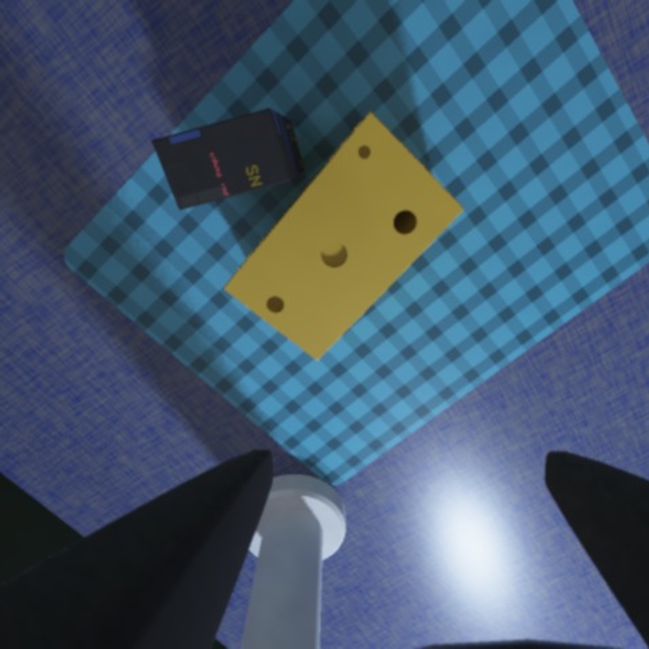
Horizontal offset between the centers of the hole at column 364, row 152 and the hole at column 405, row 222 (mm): 40 millimeters
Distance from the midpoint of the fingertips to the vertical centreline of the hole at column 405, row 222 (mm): 54 millimeters
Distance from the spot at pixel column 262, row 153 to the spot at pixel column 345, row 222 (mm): 55 millimeters
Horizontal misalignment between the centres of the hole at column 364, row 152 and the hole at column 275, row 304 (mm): 92 millimeters
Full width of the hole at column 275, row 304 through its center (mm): 10 millimeters
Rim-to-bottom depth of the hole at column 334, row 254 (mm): 4 millimeters
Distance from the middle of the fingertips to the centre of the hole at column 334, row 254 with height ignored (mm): 41 millimeters
